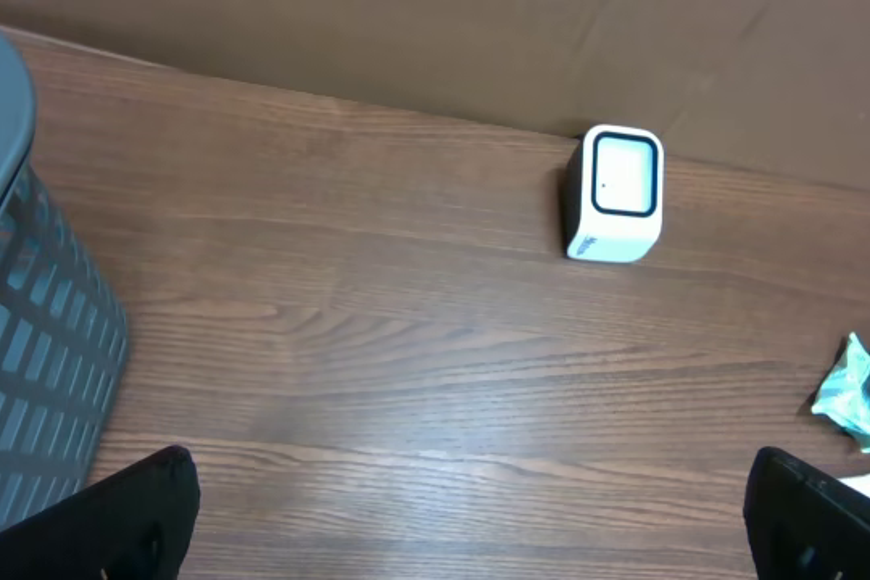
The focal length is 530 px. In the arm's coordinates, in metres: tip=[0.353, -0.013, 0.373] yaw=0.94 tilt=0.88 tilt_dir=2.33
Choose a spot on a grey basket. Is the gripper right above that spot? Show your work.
Grey basket: at (36, 321)
Where the gripper would land: (360, 505)
Error right in the image ≈ -0.192 m
Error up in the image ≈ 0.088 m
Image right, in the arm's axes = (cos(yaw), sin(yaw)) = (cos(0.94), sin(0.94)) = (0.590, 0.808)
Image up, in the arm's axes = (-sin(yaw), cos(yaw)) = (-0.808, 0.590)
Move = error right × image right + error up × image up = -0.192 × (0.590, 0.808) + 0.088 × (-0.808, 0.590) = (-0.184, -0.103) m
New position = tip + move = (0.353, -0.013) + (-0.184, -0.103) = (0.169, -0.116) m
Distance to move = √((-0.184)² + (-0.103)²) = 0.211 m
Lined up (within 0.02 m)? 0.211 ≥ 0.02, so no
